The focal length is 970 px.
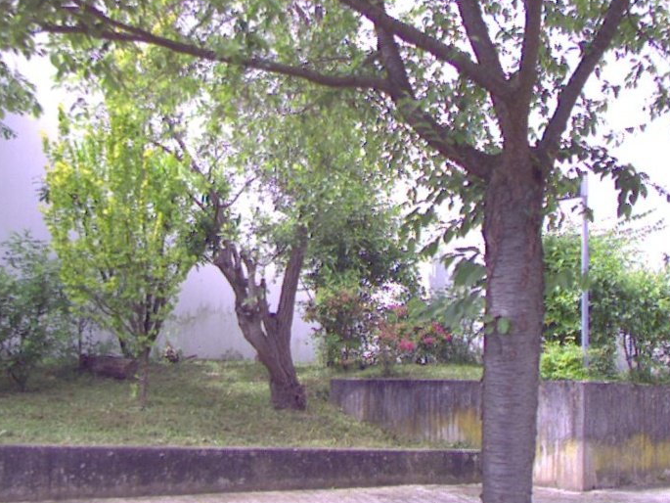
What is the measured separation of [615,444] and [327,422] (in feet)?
9.75

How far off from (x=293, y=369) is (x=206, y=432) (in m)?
3.86

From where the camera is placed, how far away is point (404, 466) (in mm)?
9362

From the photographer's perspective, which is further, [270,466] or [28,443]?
[270,466]

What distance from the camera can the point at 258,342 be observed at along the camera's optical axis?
10.7 meters

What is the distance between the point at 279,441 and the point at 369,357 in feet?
13.9

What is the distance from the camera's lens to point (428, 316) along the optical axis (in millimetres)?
5369

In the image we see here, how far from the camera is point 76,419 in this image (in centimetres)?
969

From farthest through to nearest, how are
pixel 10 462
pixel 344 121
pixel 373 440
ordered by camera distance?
pixel 373 440 → pixel 10 462 → pixel 344 121

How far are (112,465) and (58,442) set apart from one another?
0.52 metres

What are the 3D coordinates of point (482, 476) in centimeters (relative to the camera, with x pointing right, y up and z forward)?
(144, -213, 957)

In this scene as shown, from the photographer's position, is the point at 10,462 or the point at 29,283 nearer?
the point at 10,462

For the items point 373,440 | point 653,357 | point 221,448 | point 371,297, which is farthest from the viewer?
point 371,297

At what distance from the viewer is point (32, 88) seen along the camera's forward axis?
12.8 ft

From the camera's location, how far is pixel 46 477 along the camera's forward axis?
27.5 feet

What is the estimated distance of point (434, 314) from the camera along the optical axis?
212 inches

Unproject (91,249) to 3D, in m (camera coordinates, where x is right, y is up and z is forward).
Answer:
(-2.63, 0.02, 10.35)

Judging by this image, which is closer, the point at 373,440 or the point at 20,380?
the point at 373,440

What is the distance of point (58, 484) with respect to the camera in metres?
8.41

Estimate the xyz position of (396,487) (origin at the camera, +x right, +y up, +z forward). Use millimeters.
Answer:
(562, -2103, 8921)

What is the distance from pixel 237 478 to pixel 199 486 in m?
0.37

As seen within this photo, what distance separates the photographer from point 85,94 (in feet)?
17.9

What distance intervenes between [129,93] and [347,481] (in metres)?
4.85
